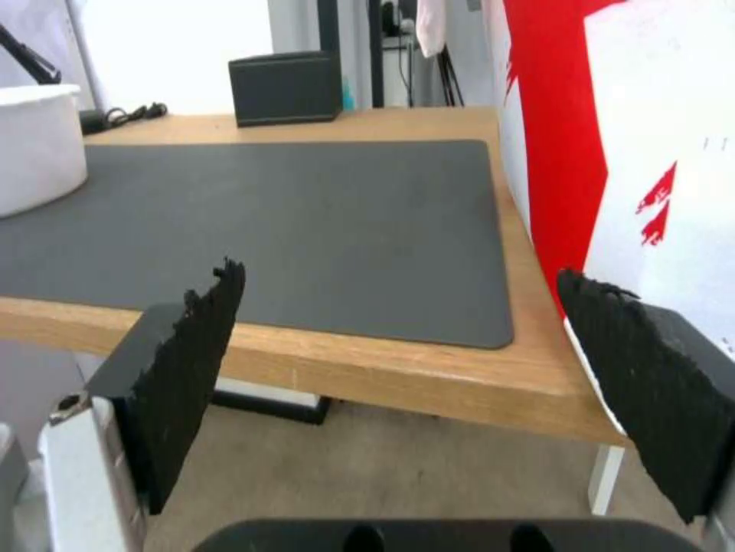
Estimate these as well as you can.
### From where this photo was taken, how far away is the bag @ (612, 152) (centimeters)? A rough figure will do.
Around 16 cm.

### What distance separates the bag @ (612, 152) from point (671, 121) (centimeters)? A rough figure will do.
Just about 2 cm.

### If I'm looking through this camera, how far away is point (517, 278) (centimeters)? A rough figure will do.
Point (517, 278) sits about 28 cm away.

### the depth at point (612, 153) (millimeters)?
Estimated at 156 mm.

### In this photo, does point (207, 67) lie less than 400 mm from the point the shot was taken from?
no

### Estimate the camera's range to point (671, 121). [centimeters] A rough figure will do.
Around 14 cm.

